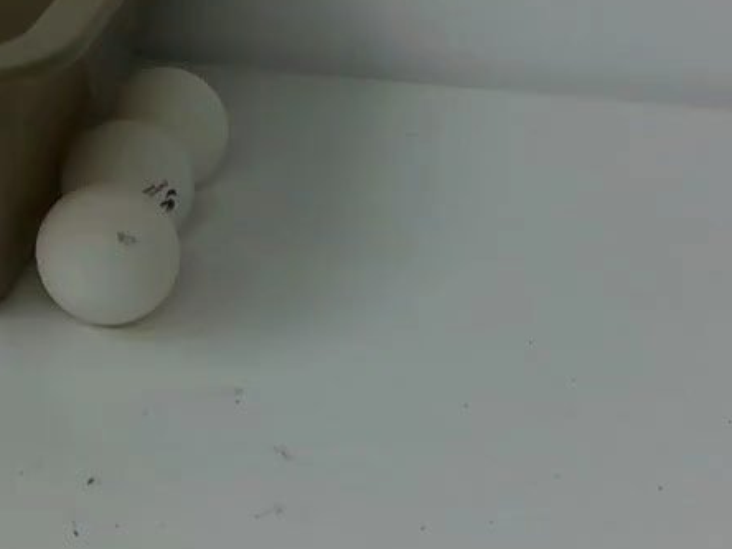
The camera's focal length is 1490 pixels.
Q: What is the depth value of the surface at <539, 467> (centimetres)?
A: 39.3 cm.
Q: In this picture, how far from the camera is the surface at <159, 353> (centimetres)?
A: 43.3 cm.
Q: The surface at <505, 267> and the surface at <462, 121>: which is further from the camera?
A: The surface at <462, 121>.
